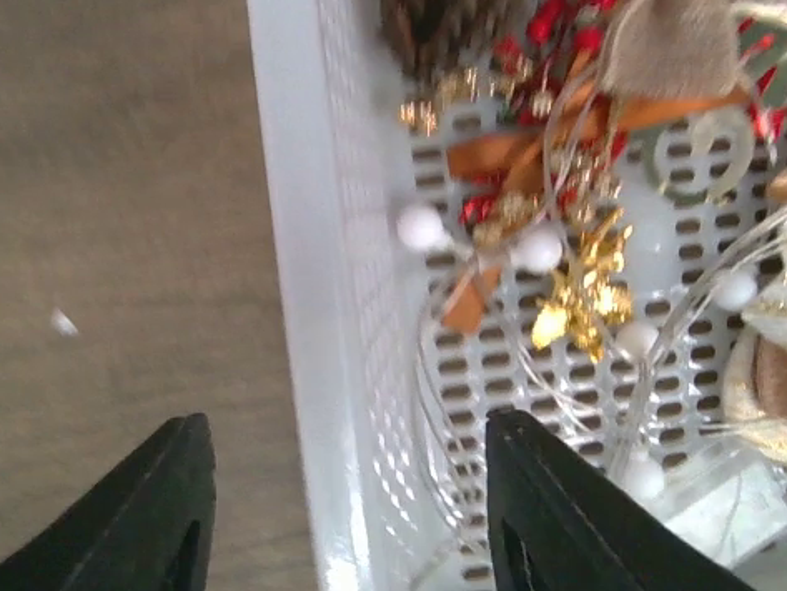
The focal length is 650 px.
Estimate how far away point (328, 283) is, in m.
0.13
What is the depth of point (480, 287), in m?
0.23
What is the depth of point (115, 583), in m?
0.06
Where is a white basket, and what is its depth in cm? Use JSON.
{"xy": [301, 2], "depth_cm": 13.5}
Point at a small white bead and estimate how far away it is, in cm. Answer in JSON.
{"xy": [734, 292], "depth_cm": 23.0}
